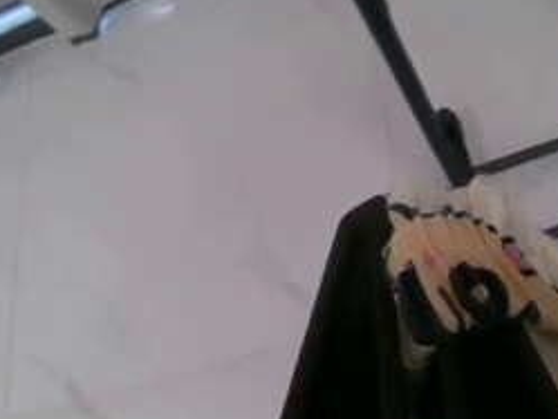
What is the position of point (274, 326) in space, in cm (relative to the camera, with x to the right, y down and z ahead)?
(-0.4, 19.0, 119.4)

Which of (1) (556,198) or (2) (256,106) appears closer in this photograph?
(1) (556,198)

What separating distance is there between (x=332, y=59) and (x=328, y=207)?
0.316m

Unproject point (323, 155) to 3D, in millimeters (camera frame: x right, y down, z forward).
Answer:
(83, -95, 1301)

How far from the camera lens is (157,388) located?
1231 mm

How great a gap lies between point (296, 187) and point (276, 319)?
0.242 metres

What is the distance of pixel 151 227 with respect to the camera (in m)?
1.388

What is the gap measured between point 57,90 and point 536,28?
1021mm

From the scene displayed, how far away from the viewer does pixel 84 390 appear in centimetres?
129.2

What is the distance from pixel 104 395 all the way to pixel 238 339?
26.3 cm

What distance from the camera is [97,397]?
4.180 ft

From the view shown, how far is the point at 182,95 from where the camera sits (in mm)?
1504

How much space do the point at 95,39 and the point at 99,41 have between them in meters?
0.018

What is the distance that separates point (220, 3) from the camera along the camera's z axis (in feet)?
5.185

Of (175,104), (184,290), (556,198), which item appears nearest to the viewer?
(556,198)

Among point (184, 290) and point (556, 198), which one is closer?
point (556, 198)

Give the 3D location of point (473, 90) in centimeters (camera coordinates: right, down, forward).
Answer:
(33.4, -20.2, 123.2)

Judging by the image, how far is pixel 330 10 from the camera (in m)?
1.446

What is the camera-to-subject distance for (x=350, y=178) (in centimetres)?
125.7

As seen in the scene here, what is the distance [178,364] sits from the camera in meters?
1.237

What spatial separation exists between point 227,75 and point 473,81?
498 millimetres

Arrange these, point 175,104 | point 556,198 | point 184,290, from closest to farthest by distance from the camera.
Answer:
1. point 556,198
2. point 184,290
3. point 175,104

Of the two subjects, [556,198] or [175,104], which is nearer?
[556,198]
